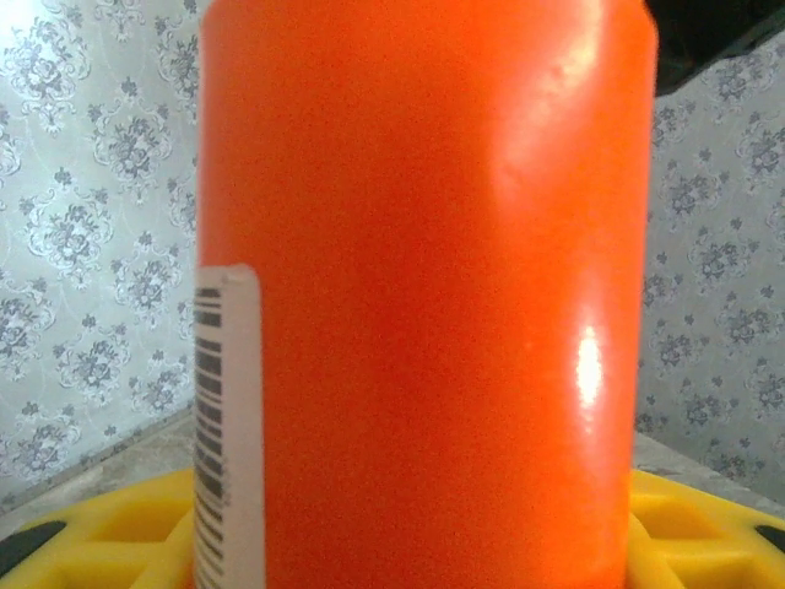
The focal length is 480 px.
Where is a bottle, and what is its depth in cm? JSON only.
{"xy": [423, 282], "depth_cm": 4.4}
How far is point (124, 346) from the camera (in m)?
0.462
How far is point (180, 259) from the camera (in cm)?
47.9
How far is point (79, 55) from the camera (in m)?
0.347
